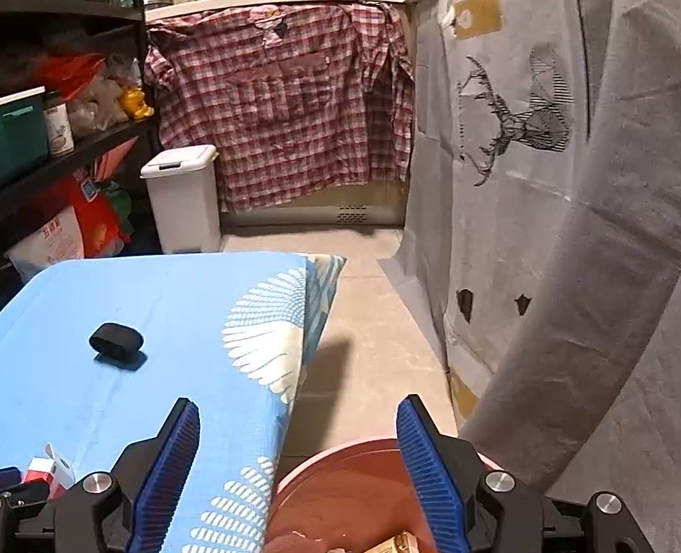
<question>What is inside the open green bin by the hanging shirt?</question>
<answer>That bin is white, and its lid is closed</answer>
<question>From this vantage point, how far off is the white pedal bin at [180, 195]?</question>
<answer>104.6cm.</answer>
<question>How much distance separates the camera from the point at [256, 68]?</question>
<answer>107.0cm.</answer>
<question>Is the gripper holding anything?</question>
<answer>No, its jaws are open and nothing is between them.</answer>
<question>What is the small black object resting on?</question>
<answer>The blue tablecloth</answer>
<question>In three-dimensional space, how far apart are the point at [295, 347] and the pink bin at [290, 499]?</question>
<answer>16.3cm.</answer>
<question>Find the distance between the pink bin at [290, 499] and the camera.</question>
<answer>30.7cm.</answer>
